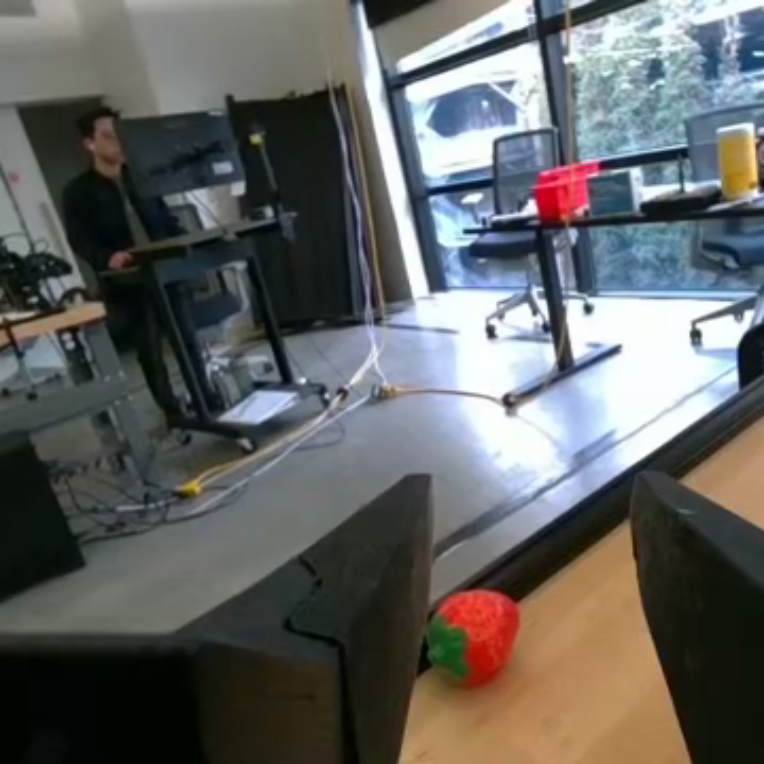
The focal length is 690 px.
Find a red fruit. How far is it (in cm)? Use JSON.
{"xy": [476, 622], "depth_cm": 33.2}
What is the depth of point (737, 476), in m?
0.482
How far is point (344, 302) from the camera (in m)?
4.938
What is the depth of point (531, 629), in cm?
37.2
